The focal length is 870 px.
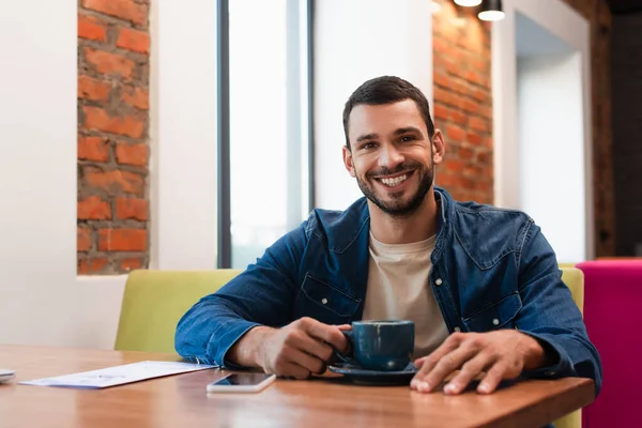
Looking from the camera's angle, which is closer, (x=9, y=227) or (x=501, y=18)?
(x=9, y=227)

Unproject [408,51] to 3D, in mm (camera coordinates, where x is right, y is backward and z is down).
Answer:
(388, -3881, -721)

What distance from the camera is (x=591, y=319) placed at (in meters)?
2.34

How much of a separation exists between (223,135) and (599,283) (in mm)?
1602

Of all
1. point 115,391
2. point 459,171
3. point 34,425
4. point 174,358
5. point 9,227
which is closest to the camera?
point 34,425

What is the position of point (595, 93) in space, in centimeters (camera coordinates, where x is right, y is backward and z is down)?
(199, -634, -87)

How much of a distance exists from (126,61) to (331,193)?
5.08ft

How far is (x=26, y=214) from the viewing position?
2209 mm

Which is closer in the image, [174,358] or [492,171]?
[174,358]

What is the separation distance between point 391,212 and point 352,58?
88.6 inches

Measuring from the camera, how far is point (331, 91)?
156 inches

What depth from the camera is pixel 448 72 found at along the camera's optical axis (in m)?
4.36

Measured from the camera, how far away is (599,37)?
21.4 feet

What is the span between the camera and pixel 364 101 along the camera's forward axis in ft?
5.92

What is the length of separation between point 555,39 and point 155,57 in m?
3.55

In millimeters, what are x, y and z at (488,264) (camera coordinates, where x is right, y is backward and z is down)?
(327, -1704, 99)

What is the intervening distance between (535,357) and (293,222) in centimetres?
263

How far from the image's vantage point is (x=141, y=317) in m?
2.28

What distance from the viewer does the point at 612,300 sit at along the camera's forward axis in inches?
91.0

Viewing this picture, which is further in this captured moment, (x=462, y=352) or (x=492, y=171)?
(x=492, y=171)

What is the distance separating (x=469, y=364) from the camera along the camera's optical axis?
3.75 ft

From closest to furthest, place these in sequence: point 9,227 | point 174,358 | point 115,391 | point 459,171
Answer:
1. point 115,391
2. point 174,358
3. point 9,227
4. point 459,171

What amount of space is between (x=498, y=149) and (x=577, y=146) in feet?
3.93
